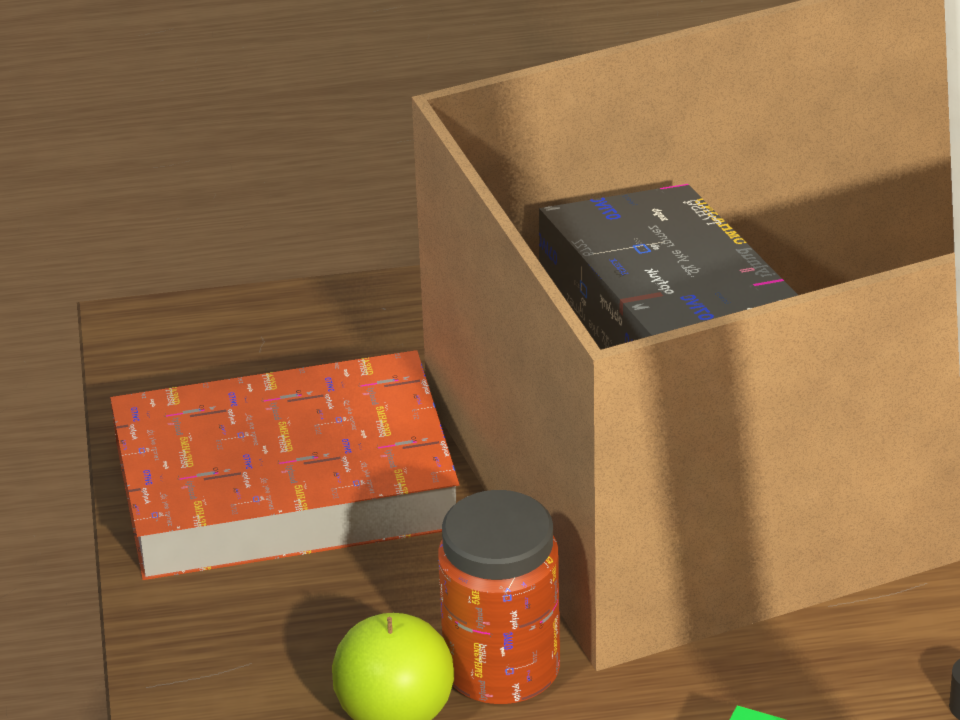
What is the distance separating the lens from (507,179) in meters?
1.91

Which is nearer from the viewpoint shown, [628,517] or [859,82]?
[628,517]

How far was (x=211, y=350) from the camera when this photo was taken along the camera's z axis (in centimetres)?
203.3

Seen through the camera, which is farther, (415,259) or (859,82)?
(415,259)

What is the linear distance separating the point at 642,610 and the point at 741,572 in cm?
6.0

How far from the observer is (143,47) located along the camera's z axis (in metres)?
3.42

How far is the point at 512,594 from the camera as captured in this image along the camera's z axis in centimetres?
172.7

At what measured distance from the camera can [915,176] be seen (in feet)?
6.66

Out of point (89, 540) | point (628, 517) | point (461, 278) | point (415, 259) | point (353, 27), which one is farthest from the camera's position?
point (353, 27)

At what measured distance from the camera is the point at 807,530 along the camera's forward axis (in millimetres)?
1801

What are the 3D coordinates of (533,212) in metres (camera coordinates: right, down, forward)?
(0.032, -0.087, 1.930)

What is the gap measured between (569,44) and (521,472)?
1610 millimetres

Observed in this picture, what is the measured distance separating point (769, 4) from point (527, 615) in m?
1.80

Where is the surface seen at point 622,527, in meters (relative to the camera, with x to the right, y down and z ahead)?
(0.076, 0.089, 1.744)

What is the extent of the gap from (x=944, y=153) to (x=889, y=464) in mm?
305

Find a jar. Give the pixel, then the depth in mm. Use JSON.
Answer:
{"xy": [500, 596], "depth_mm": 1727}

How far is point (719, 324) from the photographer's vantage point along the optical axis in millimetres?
1685

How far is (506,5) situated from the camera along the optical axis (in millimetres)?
3462
